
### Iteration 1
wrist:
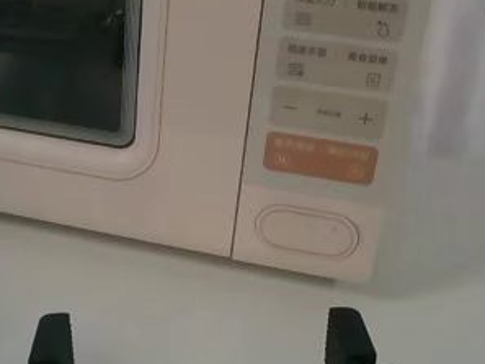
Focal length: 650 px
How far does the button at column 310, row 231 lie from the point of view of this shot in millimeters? 373 mm
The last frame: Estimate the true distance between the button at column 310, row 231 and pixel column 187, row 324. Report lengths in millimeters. 86 mm
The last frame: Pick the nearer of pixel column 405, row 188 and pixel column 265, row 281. pixel column 265, row 281

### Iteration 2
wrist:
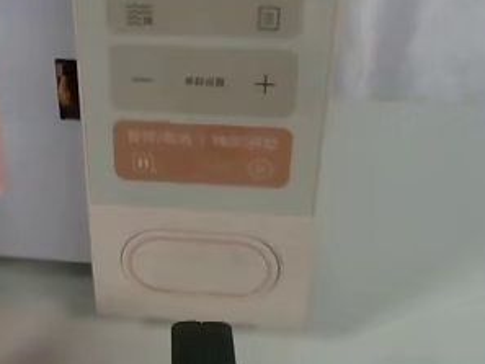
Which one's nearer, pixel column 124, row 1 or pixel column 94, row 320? pixel column 124, row 1
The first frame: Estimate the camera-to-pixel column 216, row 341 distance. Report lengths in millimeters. 348 mm

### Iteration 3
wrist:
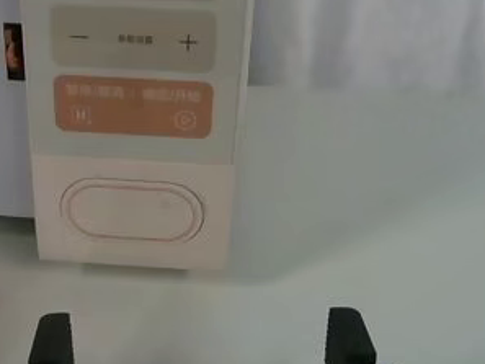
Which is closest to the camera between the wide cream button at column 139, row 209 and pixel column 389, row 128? the wide cream button at column 139, row 209
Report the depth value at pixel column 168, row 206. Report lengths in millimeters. 258 mm
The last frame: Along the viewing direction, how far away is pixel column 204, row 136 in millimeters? 242 mm
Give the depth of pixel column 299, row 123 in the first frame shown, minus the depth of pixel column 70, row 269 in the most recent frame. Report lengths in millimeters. 56 mm
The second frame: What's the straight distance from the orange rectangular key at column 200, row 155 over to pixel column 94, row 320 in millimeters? 98 mm
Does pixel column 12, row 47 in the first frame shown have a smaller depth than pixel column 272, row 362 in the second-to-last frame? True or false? false
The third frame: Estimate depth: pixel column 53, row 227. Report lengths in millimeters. 262 mm
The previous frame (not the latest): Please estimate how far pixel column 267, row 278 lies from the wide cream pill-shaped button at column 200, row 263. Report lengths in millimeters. 25 mm
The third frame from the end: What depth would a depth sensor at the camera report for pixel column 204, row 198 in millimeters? 373 mm
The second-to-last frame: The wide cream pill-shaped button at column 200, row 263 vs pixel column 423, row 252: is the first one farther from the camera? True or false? false
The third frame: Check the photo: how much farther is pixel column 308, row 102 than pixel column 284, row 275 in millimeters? 167 mm
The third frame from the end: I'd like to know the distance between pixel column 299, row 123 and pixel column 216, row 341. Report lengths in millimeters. 123 mm
